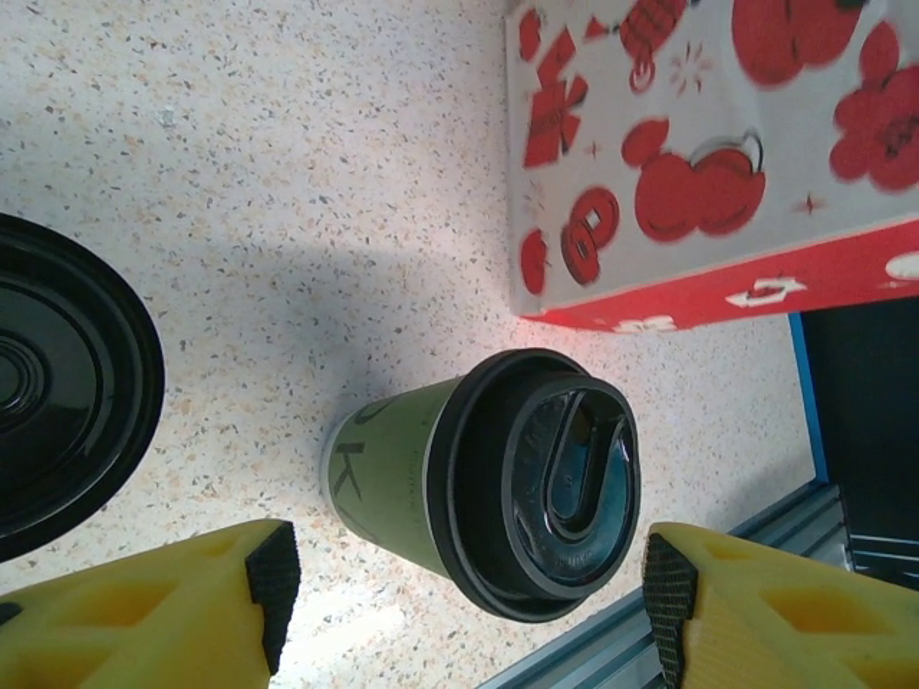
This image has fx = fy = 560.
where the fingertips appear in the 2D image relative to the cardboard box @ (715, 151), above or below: Below.
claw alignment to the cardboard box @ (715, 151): 10.0 cm right, 4.0 cm up.
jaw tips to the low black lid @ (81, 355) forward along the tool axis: 7.5 cm.
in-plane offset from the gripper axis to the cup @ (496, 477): 0.8 cm right, 3.3 cm down.
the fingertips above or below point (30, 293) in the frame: Below.
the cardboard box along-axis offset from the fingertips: 17.3 cm.
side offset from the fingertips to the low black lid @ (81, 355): 11.5 cm left.
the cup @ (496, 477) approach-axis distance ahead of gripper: 5.7 cm.
